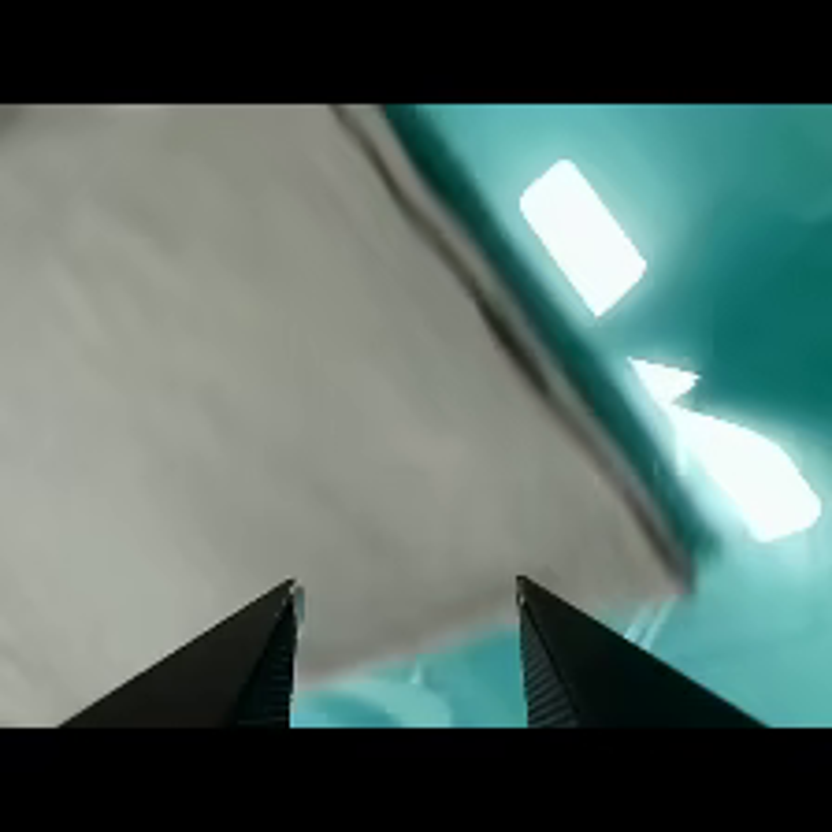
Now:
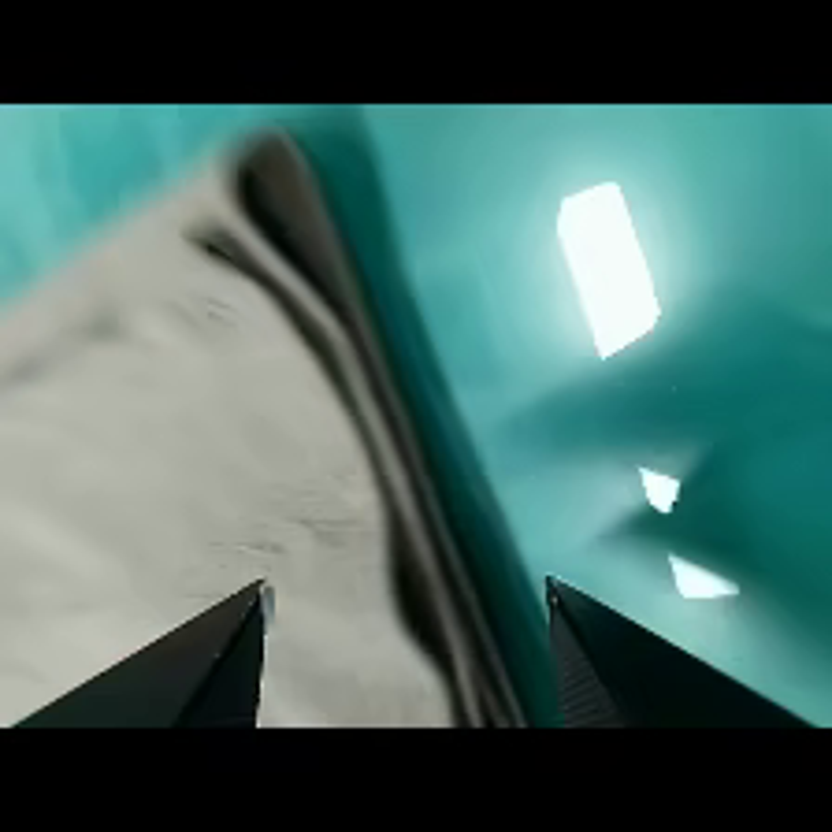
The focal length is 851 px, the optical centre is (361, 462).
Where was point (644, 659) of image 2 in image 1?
on the gripper
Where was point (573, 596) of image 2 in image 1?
on the gripper
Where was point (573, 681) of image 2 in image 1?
on the gripper
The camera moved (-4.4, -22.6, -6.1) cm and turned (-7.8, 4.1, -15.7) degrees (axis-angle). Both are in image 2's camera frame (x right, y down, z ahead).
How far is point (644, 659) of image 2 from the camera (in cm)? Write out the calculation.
In image 1: it moves with the camera, so can't triangulate
Estimated depth ≈ 12.2 cm
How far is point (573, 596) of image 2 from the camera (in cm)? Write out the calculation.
In image 1: it moves with the camera, so can't triangulate
Estimated depth ≈ 14.8 cm
